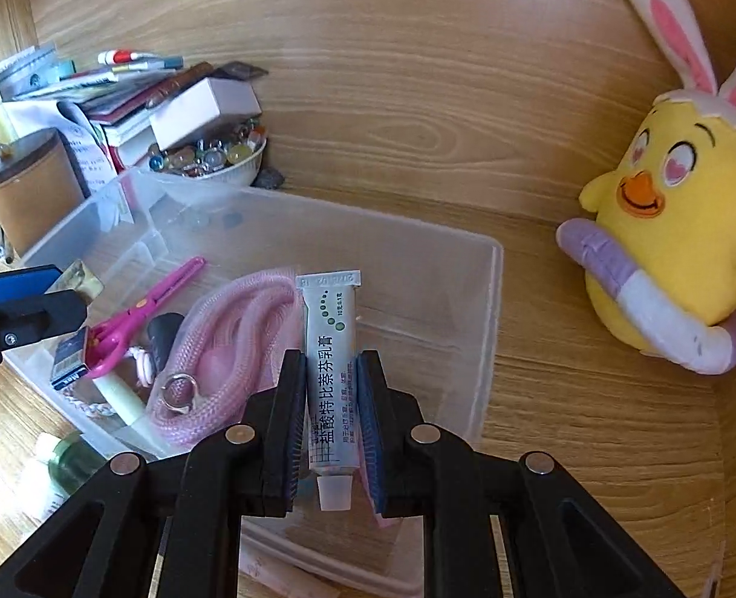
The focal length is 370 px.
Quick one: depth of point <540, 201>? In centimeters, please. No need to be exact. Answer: 30 cm.
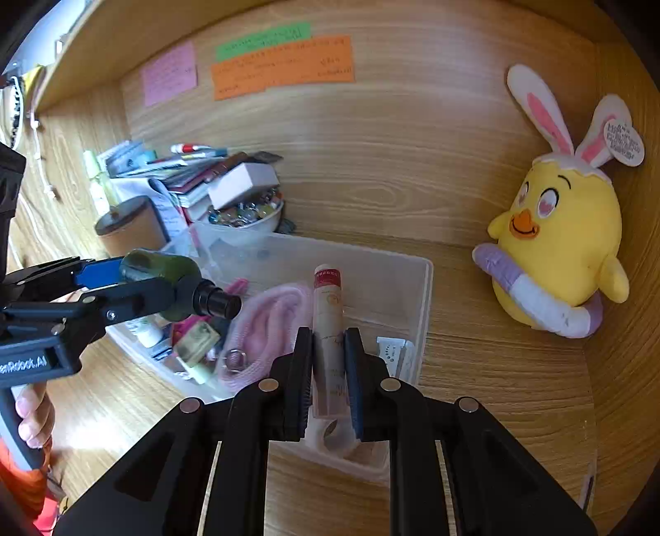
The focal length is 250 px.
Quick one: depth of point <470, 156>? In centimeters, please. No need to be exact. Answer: 24 cm.
